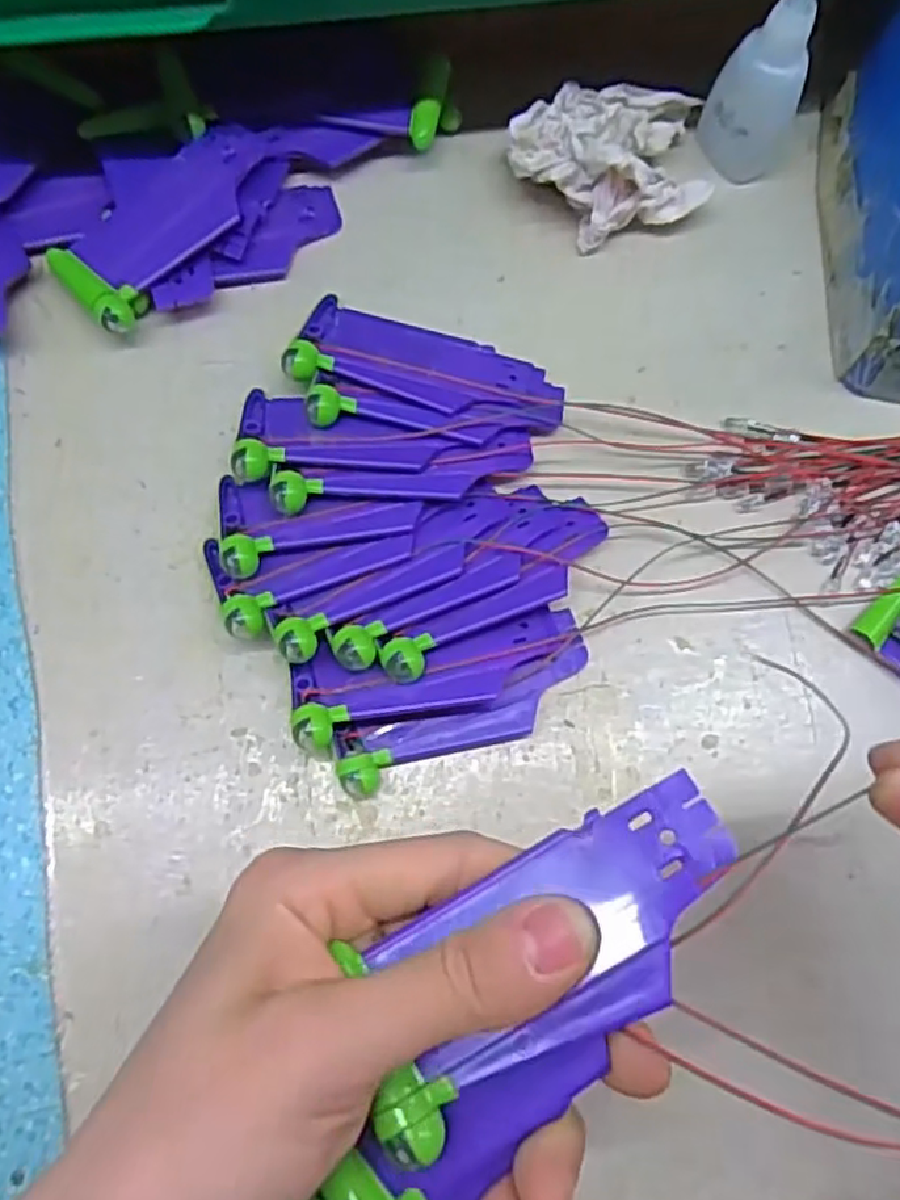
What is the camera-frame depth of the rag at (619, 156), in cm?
32.4
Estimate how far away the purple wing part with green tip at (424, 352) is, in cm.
30.9
